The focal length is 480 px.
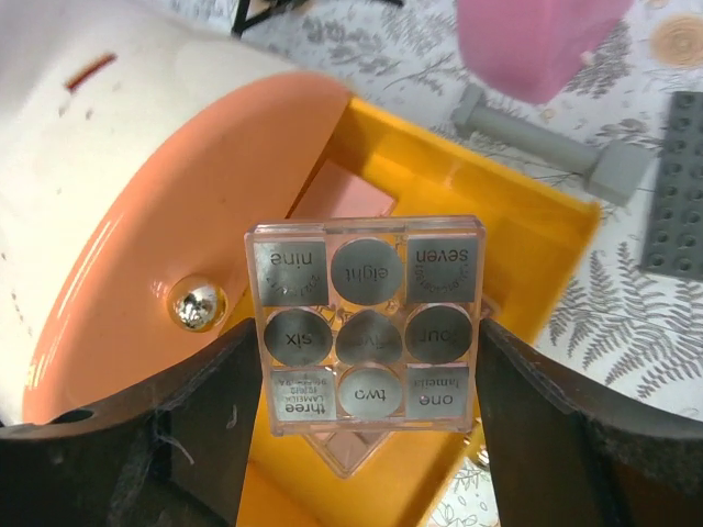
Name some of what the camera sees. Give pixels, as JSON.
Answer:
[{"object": "clear square compact", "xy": [367, 318]}, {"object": "open orange drawer", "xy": [534, 226]}]

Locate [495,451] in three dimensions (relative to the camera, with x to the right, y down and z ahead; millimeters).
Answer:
(36, 47, 116)

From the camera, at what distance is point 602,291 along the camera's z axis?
1.066ft

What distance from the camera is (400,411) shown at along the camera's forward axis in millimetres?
140

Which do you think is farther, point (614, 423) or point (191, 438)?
point (191, 438)

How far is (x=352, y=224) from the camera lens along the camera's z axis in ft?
0.426

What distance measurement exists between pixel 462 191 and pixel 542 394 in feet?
0.625

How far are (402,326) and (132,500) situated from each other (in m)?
0.083

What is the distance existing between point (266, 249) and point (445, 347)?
0.189 ft

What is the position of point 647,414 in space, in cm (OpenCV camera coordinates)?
(4.6, 2.3, 7.1)

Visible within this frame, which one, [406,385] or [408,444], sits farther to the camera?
[408,444]

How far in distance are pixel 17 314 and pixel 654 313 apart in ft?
1.155

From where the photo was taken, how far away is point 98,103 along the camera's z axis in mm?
173

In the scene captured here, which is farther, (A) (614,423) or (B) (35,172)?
(B) (35,172)

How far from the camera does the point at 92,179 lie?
0.529 ft

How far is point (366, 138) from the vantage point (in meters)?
0.270

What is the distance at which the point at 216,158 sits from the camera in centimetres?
16.9

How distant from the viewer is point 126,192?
0.155 m
